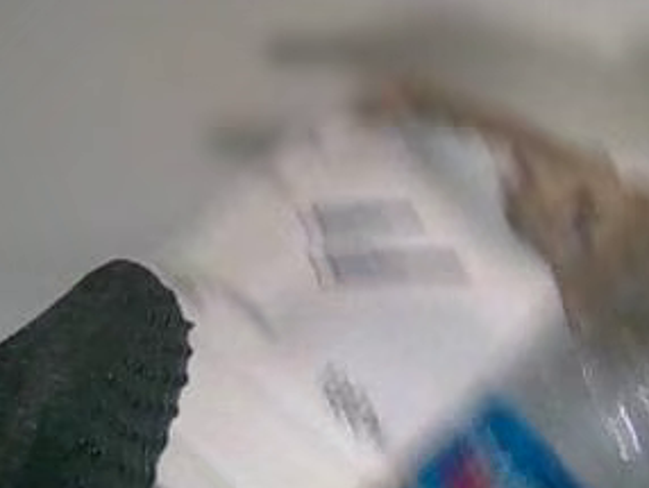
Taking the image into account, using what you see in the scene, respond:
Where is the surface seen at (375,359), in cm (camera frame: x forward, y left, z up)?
(25.4, -1.4, -3.1)

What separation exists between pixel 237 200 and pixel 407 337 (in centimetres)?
7.8

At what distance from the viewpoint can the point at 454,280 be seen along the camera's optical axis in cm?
26.4

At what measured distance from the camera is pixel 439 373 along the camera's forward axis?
0.248 meters

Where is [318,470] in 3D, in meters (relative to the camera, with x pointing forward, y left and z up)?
(0.236, 0.001, -0.057)

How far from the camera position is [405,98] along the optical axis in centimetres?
31.0

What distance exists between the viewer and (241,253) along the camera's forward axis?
0.938ft

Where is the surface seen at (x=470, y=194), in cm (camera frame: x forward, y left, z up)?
(28.3, -4.5, 1.6)

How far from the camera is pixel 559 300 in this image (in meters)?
0.254

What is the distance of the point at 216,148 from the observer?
322mm

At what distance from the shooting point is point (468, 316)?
25.6cm

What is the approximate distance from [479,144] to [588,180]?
37mm

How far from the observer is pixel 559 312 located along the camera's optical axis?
0.827ft

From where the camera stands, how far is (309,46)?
343 millimetres
